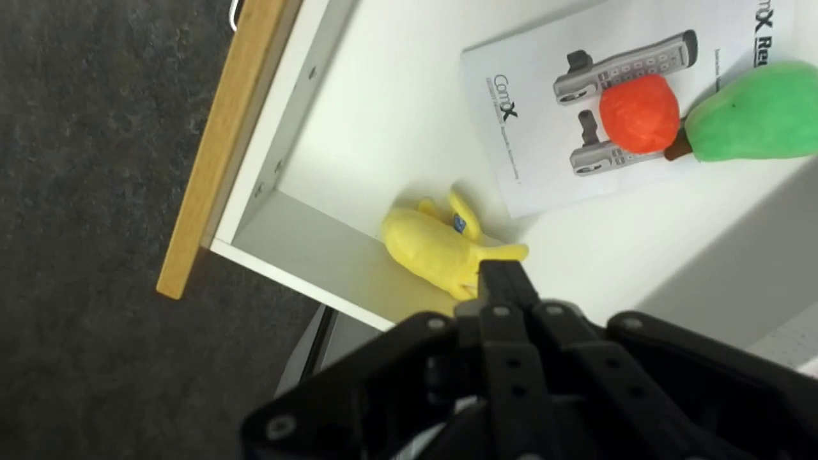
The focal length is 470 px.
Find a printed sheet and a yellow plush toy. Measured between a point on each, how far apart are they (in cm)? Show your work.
Printed sheet: pixel (511, 153), depth ≈ 38.2 cm
Yellow plush toy: pixel (429, 245), depth ≈ 38.9 cm
Difference in the image plane ≈ 10.1 cm
Depth difference = 38.9 - 38.2 = 0.7 cm
Distance = sqrt(difference in the image plane^2 + depth difference^2) = sqrt(10.1^2 + 0.7^2) = 10.1 cm
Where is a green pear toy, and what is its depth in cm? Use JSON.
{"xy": [754, 115], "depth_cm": 29.5}
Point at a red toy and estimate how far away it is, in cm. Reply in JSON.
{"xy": [639, 114], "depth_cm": 32.0}
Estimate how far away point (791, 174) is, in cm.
35.7
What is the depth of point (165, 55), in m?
1.155
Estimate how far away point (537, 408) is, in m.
0.084
